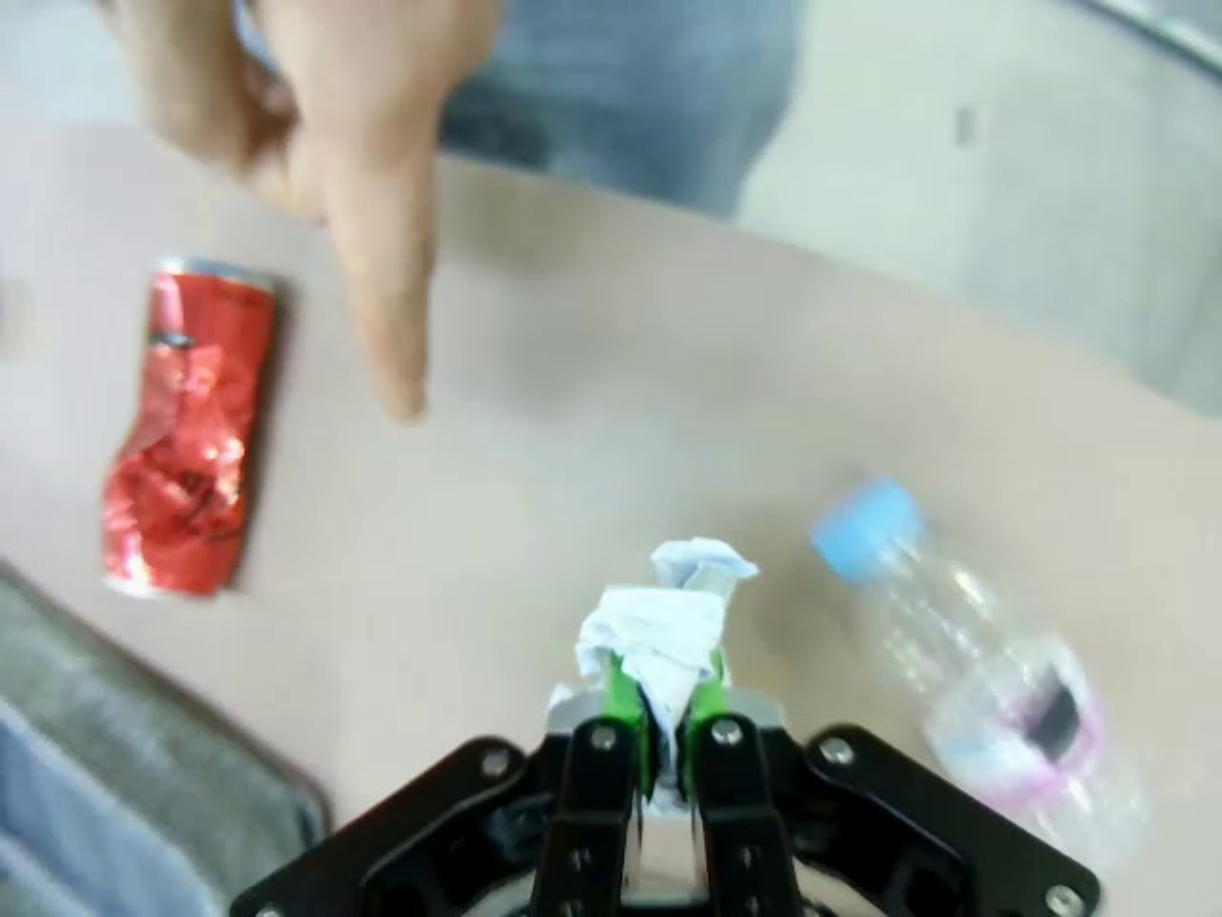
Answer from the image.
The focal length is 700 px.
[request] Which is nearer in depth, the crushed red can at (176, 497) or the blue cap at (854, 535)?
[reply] blue cap
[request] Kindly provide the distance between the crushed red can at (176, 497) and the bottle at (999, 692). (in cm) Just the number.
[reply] 28.0
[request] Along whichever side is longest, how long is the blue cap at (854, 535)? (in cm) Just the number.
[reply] 3.0
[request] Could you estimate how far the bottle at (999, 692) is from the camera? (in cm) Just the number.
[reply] 17.3
